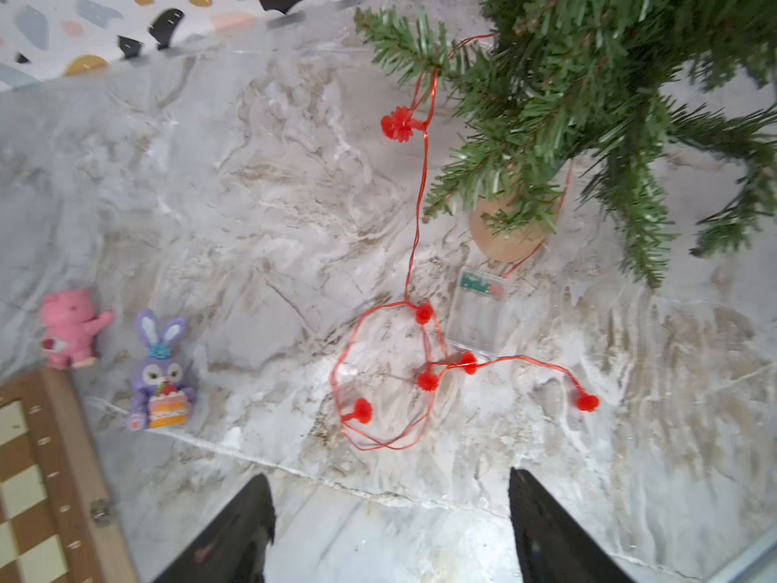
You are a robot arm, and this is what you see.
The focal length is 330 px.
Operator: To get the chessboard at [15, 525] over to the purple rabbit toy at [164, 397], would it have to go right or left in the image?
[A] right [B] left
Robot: [A]
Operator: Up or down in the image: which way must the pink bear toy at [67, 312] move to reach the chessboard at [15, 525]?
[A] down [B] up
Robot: [A]
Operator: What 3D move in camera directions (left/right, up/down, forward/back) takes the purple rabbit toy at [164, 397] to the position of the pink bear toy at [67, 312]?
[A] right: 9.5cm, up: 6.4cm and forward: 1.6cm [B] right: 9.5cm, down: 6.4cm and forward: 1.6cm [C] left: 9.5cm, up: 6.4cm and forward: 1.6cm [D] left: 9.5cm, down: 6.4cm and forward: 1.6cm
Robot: [C]
